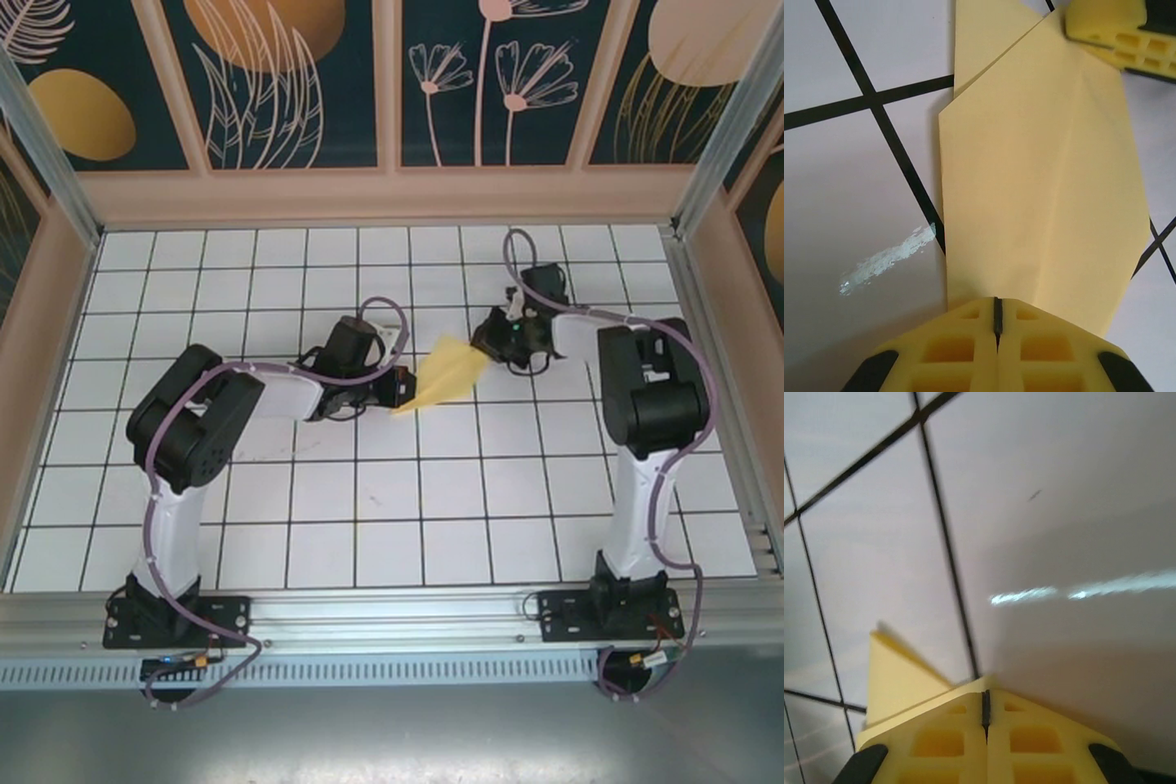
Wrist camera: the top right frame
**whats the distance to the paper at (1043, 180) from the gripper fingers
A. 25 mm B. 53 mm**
B. 53 mm

